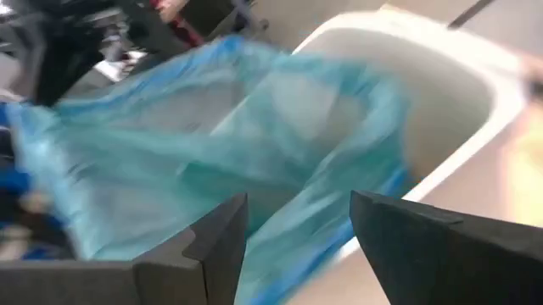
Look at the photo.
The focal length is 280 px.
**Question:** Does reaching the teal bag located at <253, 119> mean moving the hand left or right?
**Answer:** Left, that's it.

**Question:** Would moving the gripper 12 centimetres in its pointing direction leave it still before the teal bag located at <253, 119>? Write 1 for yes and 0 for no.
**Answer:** 1

